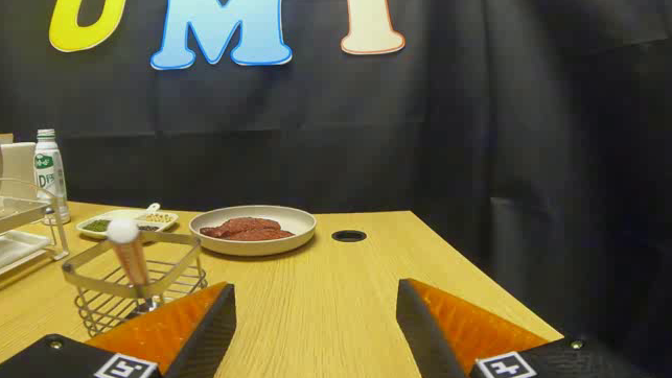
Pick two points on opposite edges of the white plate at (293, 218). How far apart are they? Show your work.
Physical span ≈ 18.9 cm
Edge pixels: (190, 230), (314, 230)
Span in the image = 314 − 190 = 124 px
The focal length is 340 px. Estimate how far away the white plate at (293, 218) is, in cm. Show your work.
Depth = focal length × physical span / span in the image = 340 × 18.9 / 124 = 51.8 cm
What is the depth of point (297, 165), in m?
0.788
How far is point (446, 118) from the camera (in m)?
0.791
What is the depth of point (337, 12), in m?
0.796
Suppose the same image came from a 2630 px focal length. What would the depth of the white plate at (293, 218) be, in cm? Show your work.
Depth = focal length × physical span / span in the image = 2630 × 18.9 / 124 = 400.9 cm
